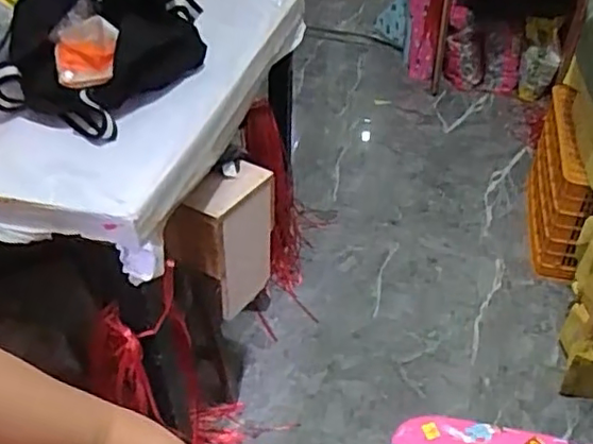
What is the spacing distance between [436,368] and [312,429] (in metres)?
0.385

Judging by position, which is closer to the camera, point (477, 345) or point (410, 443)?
point (410, 443)

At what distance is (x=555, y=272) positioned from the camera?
190.0 centimetres

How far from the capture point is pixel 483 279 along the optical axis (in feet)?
6.389

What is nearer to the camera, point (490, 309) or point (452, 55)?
point (490, 309)

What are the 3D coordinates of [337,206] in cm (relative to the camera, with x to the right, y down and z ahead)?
(15.2, -5.2, 224.8)

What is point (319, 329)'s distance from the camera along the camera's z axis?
1800 mm

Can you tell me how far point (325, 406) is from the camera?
1.618m

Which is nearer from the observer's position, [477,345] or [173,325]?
[173,325]

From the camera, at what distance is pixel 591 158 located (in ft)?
5.503

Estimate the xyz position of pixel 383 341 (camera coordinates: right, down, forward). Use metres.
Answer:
(0.248, 0.340, 1.765)

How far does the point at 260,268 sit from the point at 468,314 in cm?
67.3

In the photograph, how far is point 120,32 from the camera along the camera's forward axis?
1.200 meters

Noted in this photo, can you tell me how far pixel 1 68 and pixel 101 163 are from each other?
0.236 metres

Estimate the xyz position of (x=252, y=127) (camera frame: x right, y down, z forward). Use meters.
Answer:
(-0.110, -0.252, 1.768)

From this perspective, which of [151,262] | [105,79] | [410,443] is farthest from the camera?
[105,79]

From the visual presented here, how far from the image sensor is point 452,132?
2.637m

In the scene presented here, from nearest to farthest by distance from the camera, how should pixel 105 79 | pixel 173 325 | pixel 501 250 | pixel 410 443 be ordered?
pixel 410 443 < pixel 105 79 < pixel 173 325 < pixel 501 250

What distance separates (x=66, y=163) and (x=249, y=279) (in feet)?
2.066

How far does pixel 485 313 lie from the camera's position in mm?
1842

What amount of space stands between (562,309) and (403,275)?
0.499m

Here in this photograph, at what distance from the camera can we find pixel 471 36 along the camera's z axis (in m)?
2.619

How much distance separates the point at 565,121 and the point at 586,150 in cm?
26.8
